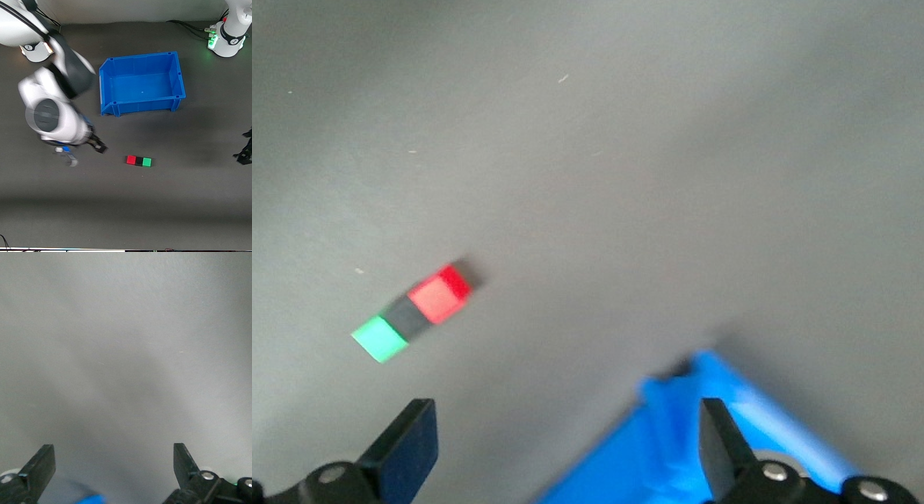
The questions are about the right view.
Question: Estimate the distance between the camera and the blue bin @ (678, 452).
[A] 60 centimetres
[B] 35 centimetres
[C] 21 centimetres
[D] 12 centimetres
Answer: [B] 35 centimetres

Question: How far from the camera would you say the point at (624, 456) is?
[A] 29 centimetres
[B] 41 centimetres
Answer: [B] 41 centimetres

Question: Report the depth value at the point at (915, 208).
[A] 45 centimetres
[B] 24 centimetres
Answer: [A] 45 centimetres

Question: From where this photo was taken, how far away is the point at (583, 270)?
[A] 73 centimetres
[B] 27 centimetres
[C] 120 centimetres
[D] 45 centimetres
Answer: [D] 45 centimetres

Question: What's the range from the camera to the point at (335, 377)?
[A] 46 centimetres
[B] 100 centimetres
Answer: [A] 46 centimetres

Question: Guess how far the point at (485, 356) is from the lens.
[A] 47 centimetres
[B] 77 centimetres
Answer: [A] 47 centimetres

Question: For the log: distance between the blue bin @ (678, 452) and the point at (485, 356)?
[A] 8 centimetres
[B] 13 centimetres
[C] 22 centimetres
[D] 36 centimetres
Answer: [C] 22 centimetres

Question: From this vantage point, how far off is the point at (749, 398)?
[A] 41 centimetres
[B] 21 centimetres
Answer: [A] 41 centimetres

